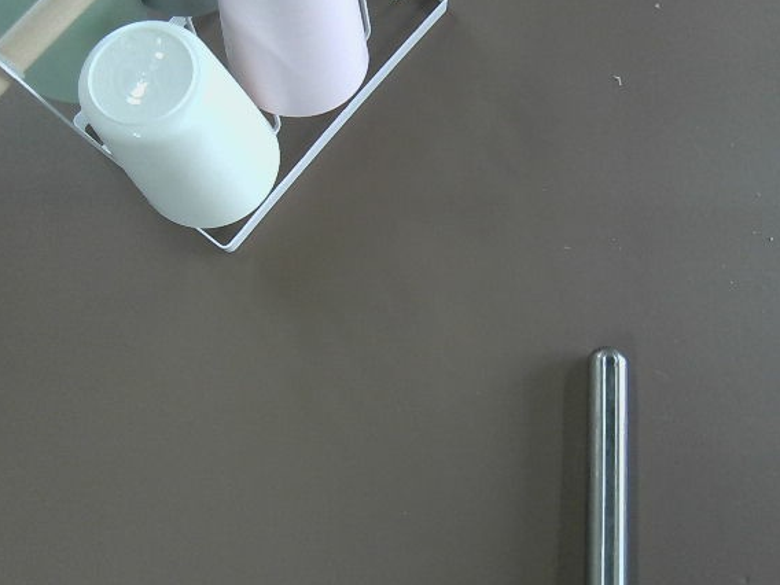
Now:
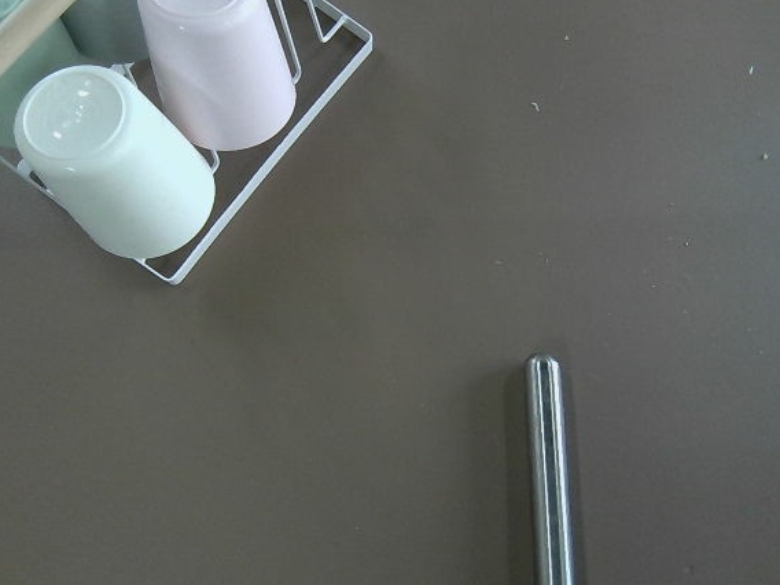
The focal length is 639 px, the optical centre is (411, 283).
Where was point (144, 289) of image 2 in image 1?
[199, 254]
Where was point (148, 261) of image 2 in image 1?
[207, 229]
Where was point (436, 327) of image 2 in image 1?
[497, 312]
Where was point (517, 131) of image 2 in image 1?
[596, 106]
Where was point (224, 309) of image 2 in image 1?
[279, 280]
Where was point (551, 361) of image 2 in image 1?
[618, 357]
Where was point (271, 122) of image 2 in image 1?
[340, 89]
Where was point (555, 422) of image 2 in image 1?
[618, 420]
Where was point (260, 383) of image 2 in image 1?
[312, 359]
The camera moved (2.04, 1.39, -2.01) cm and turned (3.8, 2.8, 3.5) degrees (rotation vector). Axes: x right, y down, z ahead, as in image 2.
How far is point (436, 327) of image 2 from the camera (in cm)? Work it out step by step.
Same point in image 1: (497, 312)
Lens distortion: small
Corrected for the turn = (497, 312) rotated by (-3.8, -2.8, -3.5) degrees = (469, 350)
Parallax in x = 469 - 436 = 33 px
Pixels from centre = 469 - 411 = 58 px
Depth = (focal length * move right - pixels from centre * move ahead) / parallax = (639 * 2.04 - 58 * (-2.01)) / 33 = (1303.56 - (-116.58)) / 33 = 1420.14 / 33 = 43.0 cm
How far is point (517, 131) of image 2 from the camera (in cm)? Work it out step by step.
Same point in image 1: (596, 106)
Lens distortion: small
Corrected for the turn = (596, 106) rotated by (-3.8, -2.8, -3.5) degrees = (550, 143)
Parallax in x = 550 - 517 = 33 px
Pixels from centre = 550 - 411 = 139 px
Depth = (focal length * move right - pixels from centre * move ahead) / parallax = (639 * 2.04 - 139 * (-2.01)) / 33 = (1303.56 - (-279.39)) / 33 = 1582.95 / 33 = 48.0 cm
